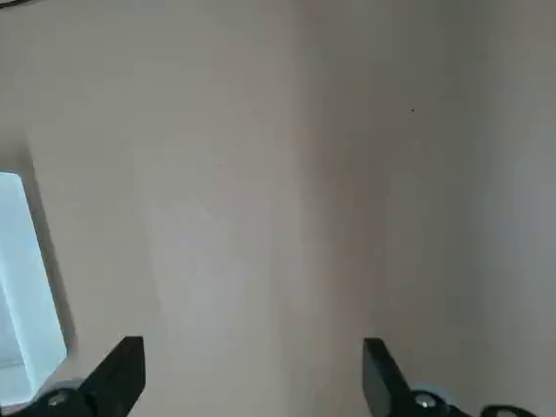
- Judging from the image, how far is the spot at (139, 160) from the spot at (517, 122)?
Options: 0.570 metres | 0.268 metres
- 0.570 metres
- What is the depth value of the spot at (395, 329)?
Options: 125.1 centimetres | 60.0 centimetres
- 60.0 centimetres
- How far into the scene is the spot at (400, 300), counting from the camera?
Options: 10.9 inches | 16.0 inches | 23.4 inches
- 23.4 inches
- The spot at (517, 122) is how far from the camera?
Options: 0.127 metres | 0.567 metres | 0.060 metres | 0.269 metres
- 0.567 metres
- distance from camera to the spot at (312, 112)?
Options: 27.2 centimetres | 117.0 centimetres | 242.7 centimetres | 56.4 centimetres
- 56.4 centimetres
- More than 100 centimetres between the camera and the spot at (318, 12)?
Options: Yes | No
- No
